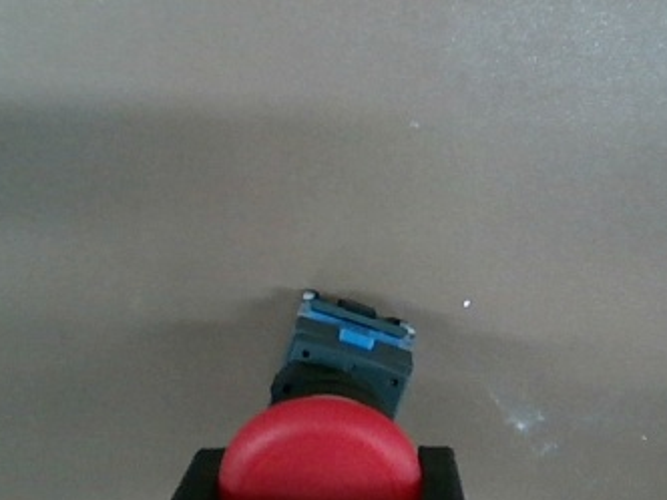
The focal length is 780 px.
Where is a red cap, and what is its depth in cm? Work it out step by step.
Location: (320, 476)
Edge pixels: (221, 496), (418, 496)
Apparent span = 418 - 221 = 197 px
Actual span ≈ 3.5 cm
Depth = focal length * actual span / apparent span = 780 * 3.5 / 197 = 13.9 cm
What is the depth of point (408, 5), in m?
0.200
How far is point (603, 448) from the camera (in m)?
0.222
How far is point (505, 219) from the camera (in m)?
0.210
